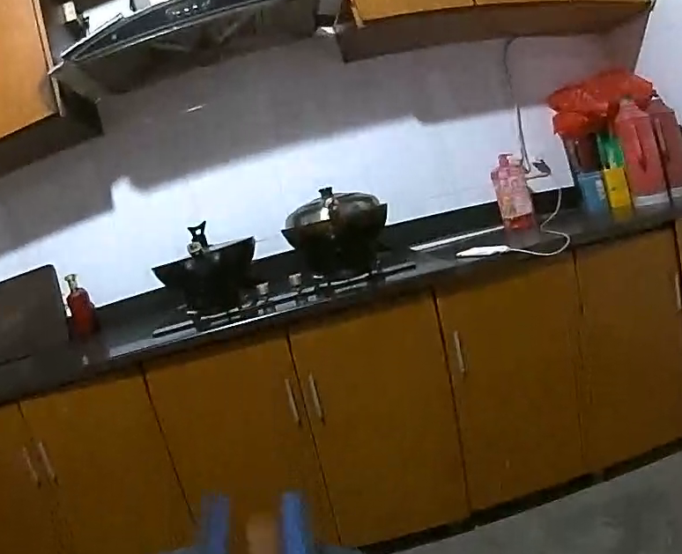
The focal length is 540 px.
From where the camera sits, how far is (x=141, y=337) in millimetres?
1428

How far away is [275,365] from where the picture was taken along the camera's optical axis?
1314 mm

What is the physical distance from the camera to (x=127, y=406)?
1282mm

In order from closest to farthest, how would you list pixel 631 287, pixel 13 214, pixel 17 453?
pixel 17 453
pixel 631 287
pixel 13 214

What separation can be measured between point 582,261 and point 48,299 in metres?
1.734

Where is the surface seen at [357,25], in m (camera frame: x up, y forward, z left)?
(0.756, 1.509, -0.071)

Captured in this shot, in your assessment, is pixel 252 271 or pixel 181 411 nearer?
pixel 181 411

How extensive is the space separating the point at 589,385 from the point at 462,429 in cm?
40.2

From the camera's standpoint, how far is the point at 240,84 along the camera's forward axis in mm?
1809

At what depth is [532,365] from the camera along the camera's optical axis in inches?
54.54

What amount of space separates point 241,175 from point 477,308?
926 millimetres

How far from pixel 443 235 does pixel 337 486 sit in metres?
0.949

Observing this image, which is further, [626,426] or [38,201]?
[38,201]

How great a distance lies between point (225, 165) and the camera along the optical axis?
182.0cm

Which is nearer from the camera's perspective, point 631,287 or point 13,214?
point 631,287

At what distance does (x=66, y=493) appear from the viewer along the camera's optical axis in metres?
1.284

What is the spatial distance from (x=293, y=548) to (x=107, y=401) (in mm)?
1350

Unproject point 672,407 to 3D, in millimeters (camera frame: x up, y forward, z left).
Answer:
(-350, 1451, -1062)

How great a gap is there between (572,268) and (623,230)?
21.2 cm

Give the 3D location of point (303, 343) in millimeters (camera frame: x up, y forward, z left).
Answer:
(-163, 1319, 91)

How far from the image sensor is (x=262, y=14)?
1.503 metres

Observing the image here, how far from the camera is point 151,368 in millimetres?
1285

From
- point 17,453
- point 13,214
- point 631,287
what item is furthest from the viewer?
point 13,214
